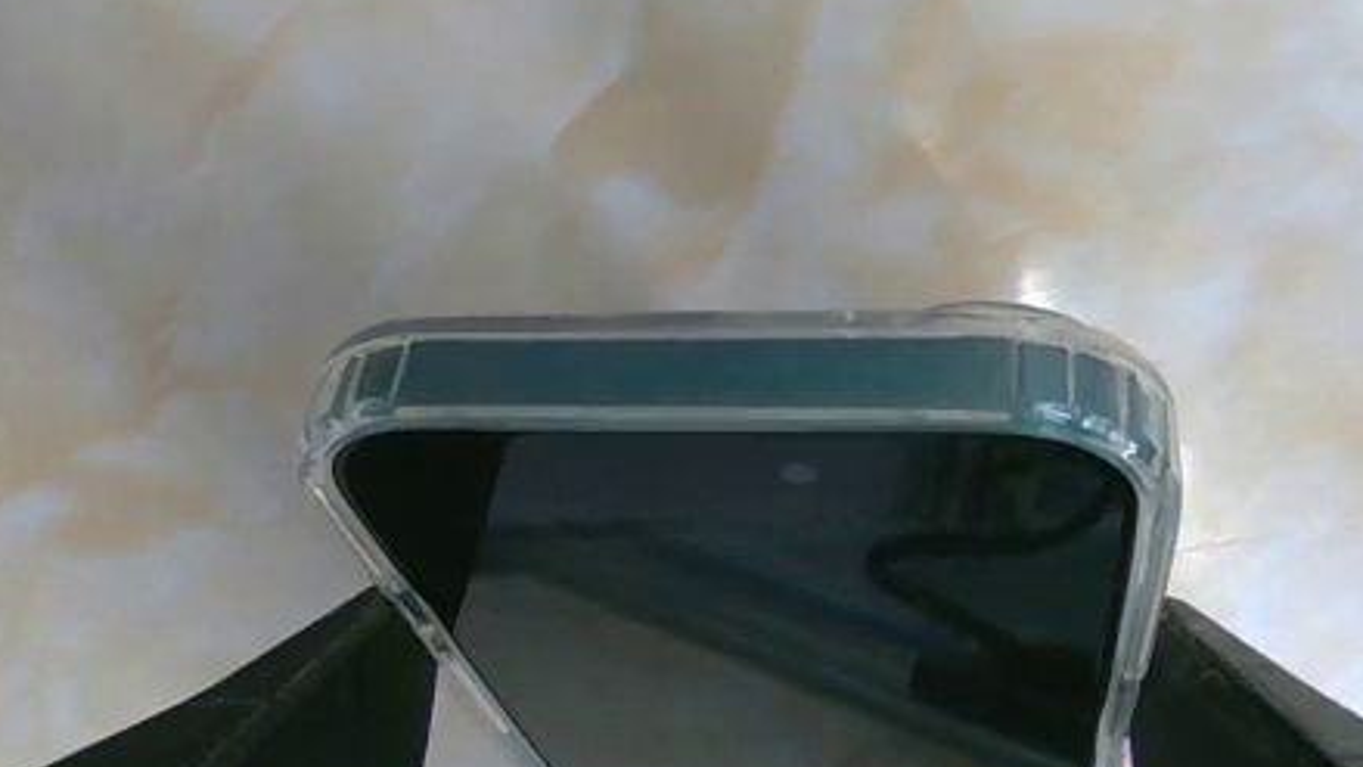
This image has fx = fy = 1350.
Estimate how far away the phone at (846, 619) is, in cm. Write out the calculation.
True span ≈ 7.3 cm
Edges: (411, 619), (1153, 619)
Span in the image = 1153 - 411 = 742 px
Depth = focal length · true span / span in the image = 1350 · 7.3 / 742 = 13.3 cm
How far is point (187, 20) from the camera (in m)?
0.193
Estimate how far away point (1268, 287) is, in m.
0.203
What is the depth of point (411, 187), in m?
0.200
